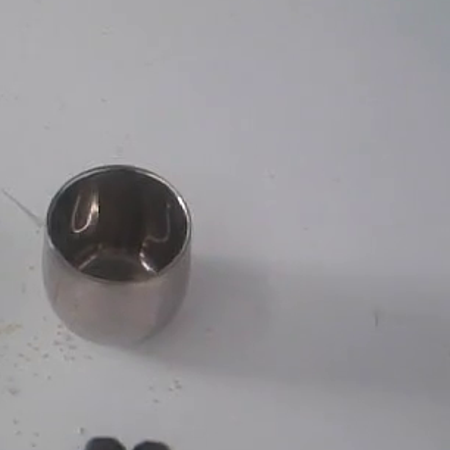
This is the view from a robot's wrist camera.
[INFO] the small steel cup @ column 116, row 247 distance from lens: 39.5 centimeters
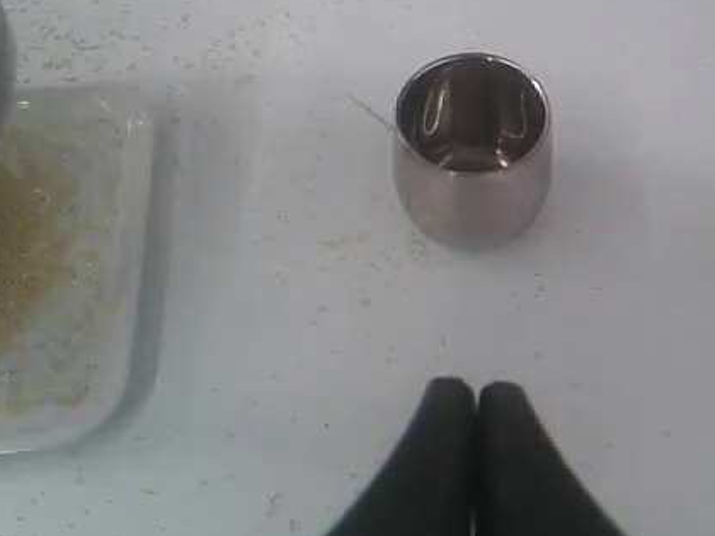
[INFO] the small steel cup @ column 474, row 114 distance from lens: 40.5 centimeters
